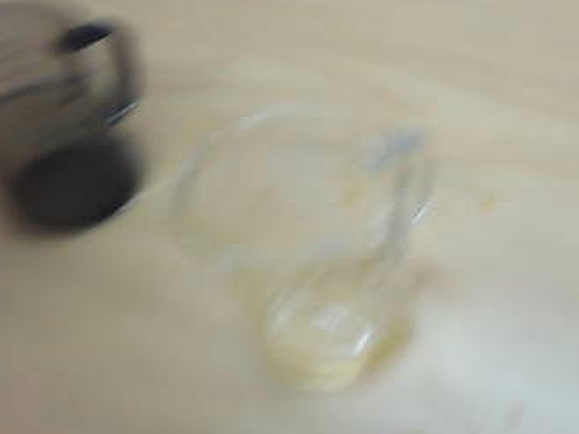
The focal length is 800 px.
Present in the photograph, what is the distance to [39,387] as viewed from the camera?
0.256 meters

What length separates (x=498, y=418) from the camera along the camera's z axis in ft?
0.714

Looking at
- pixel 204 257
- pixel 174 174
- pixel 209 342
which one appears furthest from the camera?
pixel 174 174

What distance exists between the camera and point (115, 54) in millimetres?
323

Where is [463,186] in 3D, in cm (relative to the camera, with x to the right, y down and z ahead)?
(6.1, -1.1, 27.9)

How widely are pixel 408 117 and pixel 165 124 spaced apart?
0.321 feet

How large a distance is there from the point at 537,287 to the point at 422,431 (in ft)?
0.198

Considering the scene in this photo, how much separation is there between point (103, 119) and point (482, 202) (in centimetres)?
13.4

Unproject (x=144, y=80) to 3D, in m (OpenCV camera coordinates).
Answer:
(-0.061, -0.058, 0.356)

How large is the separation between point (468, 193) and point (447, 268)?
34 millimetres

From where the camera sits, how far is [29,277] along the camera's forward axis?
0.289 m

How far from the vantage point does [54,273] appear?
0.288 m

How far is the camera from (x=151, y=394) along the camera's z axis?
0.246m

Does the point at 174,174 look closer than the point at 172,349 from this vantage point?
No

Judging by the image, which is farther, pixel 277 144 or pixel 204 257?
pixel 277 144

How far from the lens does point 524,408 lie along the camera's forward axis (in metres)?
0.218

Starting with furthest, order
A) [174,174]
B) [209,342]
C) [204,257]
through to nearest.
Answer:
[174,174], [204,257], [209,342]

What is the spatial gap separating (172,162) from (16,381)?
9.9 centimetres

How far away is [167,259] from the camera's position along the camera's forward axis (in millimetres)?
282

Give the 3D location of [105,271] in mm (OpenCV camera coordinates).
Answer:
(-62, 19, 284)

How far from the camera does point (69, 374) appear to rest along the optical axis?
0.257 m

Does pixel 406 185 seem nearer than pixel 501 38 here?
Yes

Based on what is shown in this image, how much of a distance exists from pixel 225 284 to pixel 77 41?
0.335 ft
